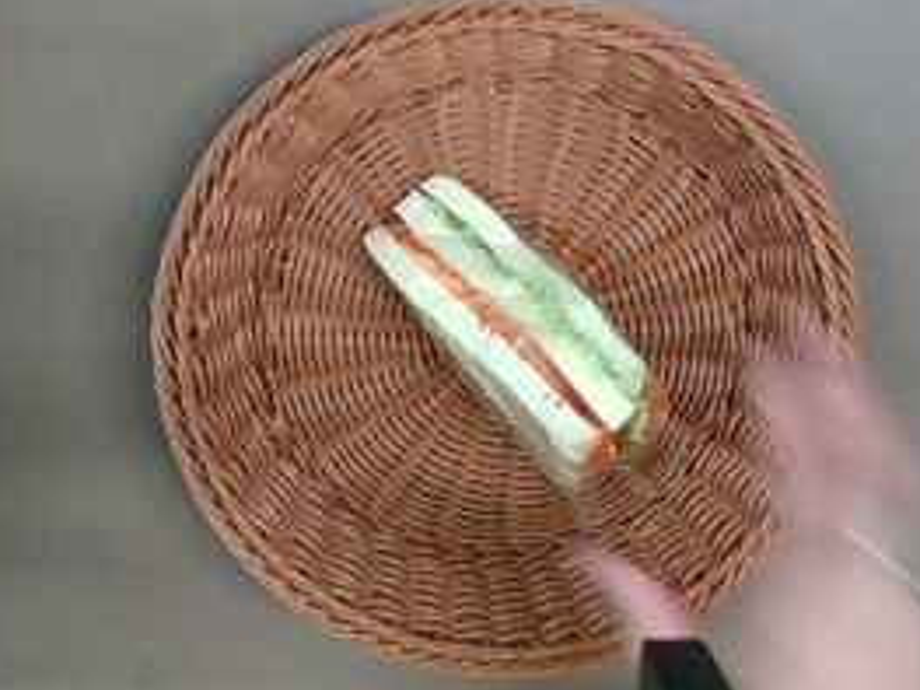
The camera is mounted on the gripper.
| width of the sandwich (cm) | 5.8 |
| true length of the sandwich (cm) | 14.8 |
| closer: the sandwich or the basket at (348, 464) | sandwich |
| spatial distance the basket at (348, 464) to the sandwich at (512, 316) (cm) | 13.1 |
